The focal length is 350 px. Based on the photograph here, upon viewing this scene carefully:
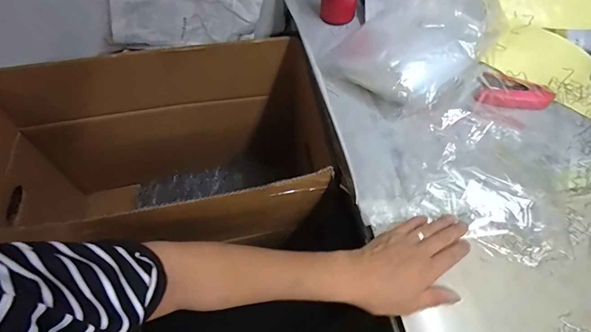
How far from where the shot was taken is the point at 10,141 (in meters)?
0.722

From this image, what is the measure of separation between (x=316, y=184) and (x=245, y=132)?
1.397 ft

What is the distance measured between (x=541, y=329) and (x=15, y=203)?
0.921 meters

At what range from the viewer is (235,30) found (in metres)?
0.738

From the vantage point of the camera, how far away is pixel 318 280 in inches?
14.76

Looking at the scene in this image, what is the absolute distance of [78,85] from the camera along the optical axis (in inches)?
25.23

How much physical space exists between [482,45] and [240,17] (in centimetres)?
45.4

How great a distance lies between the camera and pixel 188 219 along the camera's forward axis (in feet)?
1.658

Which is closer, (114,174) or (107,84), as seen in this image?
(107,84)

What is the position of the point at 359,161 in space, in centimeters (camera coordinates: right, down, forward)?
(8.7, -0.6, 48.5)

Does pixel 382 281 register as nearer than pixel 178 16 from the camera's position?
Yes

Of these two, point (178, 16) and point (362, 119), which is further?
point (178, 16)

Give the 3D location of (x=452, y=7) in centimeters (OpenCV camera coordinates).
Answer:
(26.3, -26.6, 59.1)

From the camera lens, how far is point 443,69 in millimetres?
525

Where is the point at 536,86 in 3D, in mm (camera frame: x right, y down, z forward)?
(359, -119, 533)

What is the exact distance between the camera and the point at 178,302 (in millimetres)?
384

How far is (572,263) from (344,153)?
0.291 metres

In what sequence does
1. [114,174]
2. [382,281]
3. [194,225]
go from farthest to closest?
1. [114,174]
2. [194,225]
3. [382,281]

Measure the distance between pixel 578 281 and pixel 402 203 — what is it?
203 mm

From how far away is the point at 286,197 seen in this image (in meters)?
0.528

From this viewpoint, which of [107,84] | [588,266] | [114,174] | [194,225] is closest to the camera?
[588,266]

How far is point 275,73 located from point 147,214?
1.377ft

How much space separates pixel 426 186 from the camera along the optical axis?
1.540ft
